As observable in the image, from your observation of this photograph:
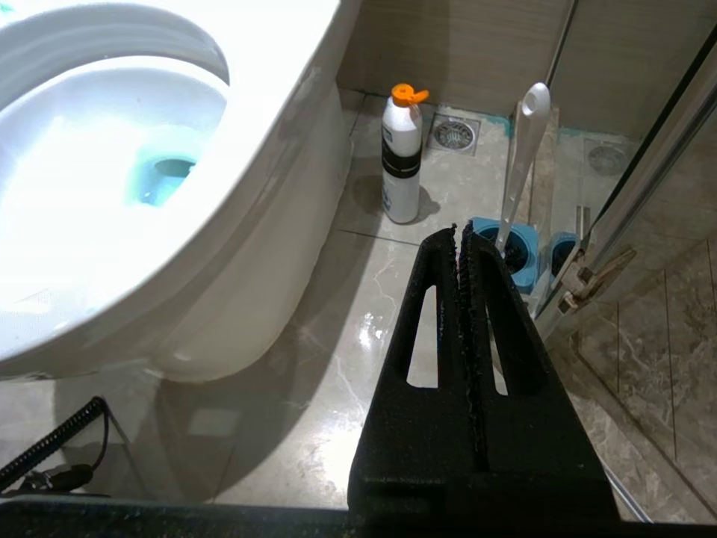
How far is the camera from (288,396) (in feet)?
2.29

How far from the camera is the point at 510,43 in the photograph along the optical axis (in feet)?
2.74

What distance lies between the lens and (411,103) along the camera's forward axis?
658 mm

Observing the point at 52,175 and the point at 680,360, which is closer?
the point at 52,175

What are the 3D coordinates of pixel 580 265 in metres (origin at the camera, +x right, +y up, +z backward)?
(0.208, 0.003, -0.438)

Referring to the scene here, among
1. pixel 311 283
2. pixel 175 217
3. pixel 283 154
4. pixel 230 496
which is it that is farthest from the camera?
pixel 311 283

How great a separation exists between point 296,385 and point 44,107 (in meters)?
0.46

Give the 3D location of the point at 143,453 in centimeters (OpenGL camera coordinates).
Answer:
(-28.8, -24.7, -67.1)

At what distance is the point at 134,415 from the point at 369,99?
70.9cm

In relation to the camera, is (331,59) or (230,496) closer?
(331,59)

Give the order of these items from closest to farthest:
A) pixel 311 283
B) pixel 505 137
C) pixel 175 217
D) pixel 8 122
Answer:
pixel 175 217 → pixel 8 122 → pixel 311 283 → pixel 505 137

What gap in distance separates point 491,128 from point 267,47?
1.921 feet

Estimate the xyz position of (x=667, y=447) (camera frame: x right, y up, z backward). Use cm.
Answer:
(41.1, -23.8, -60.5)

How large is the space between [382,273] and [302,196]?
187mm

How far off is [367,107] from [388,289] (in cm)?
41.8

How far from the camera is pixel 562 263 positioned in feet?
1.64

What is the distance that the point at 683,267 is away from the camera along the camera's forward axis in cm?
74.4

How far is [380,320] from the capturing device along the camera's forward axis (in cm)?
74.8

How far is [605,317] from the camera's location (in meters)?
0.70

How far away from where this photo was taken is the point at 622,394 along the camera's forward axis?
64.2cm

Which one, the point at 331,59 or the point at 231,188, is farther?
the point at 331,59

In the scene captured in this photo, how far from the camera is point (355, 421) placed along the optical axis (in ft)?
2.22

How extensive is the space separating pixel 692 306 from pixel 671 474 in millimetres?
271
